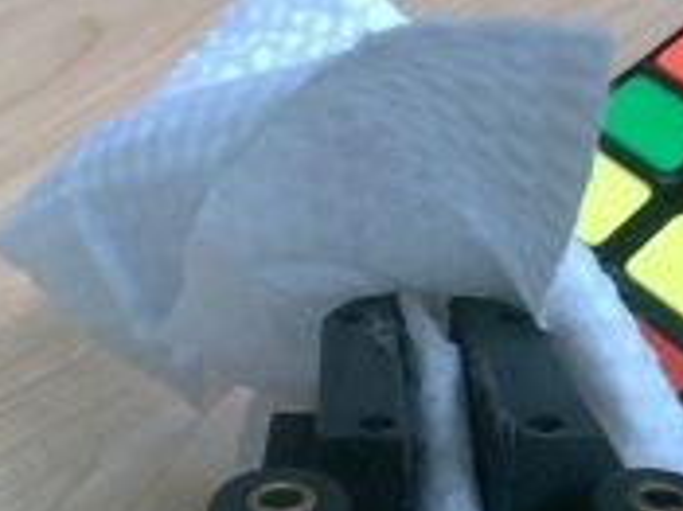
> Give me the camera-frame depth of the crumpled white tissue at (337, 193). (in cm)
About 8.6 cm.
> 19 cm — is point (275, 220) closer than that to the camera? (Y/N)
Y
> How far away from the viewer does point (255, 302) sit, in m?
Approximately 0.095 m.
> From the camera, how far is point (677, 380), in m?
Roughly 0.096 m from the viewpoint.
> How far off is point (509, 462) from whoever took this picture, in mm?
69 mm from the camera.
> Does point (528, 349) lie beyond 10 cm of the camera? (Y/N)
N
